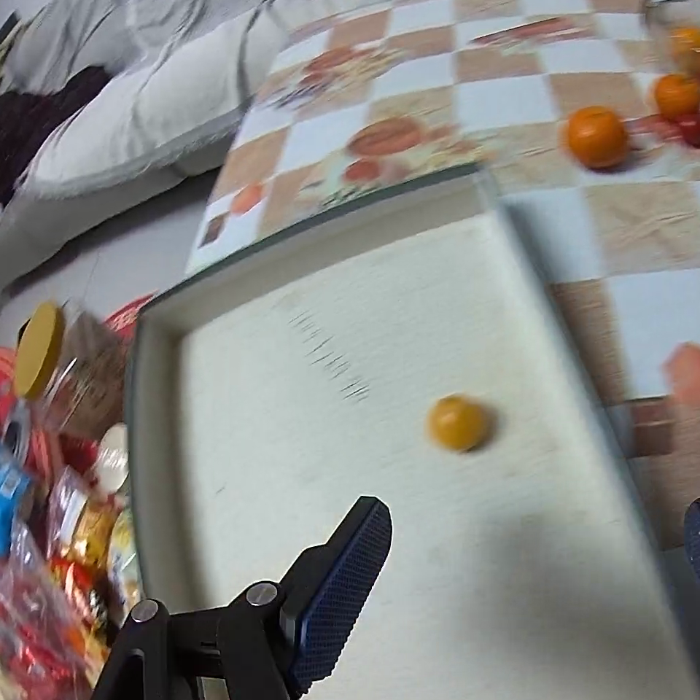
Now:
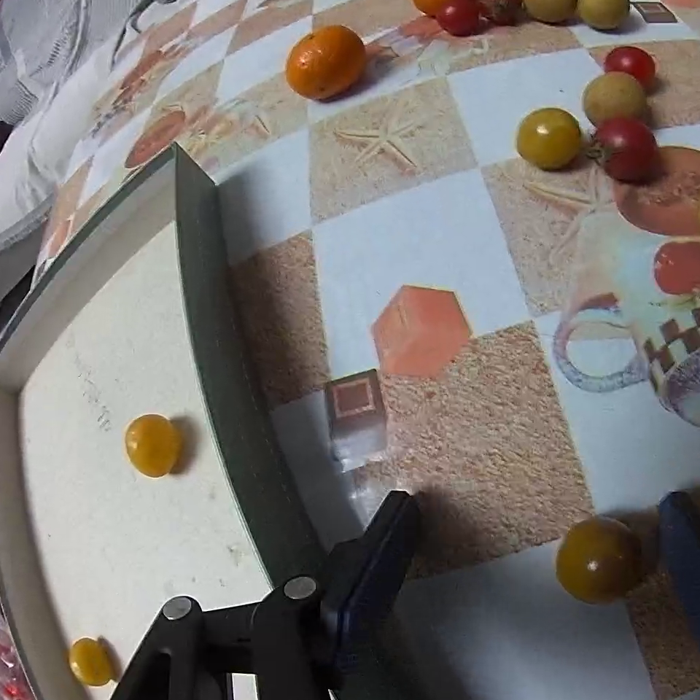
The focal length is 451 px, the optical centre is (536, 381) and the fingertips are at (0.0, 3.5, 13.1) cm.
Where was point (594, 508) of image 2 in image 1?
out of view
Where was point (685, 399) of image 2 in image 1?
out of view
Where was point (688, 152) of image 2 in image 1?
out of view
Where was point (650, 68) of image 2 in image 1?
out of view
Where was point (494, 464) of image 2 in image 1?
out of view
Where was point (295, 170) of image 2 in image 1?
[575, 223]
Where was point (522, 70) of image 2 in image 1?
out of view
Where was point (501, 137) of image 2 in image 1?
out of view
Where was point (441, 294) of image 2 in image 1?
out of view
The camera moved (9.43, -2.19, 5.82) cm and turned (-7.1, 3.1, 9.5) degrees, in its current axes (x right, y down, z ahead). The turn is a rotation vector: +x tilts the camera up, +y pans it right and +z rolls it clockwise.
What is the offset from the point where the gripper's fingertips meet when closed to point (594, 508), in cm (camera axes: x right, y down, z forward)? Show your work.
In image 1: out of view, so can't triangulate
Depth by eye ~ 12.3 cm
Right of the camera = (x - centre x) * depth / focal length = (594 - 536) * 12.3 / 451 = 1.6 cm
Down from the camera = (y - centre y) * depth / focal length = (508 - 381) * 12.3 / 451 = 3.5 cm
From the fingertips = (right, down, depth) - fingertips = (1.6, 3.5, 12.3) - (0.0, 3.5, 13.1) = (1.6, 0.0, -0.8) cm
Would the fingertips close on that exact spot? yes
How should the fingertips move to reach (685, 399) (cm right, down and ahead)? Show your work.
In image 1: out of view, so can't triangulate
Depth by eye ~ 12.9 cm
Right of the camera ~ 4.4 cm
Down from the camera ~ 0.6 cm
From the fingertips = (right, down, depth) - fingertips = (4.4, 0.6, 12.9) - (0.0, 3.5, 13.1) = (4.4, -2.9, -0.2) cm
Would the fingertips close on that exact spot? no
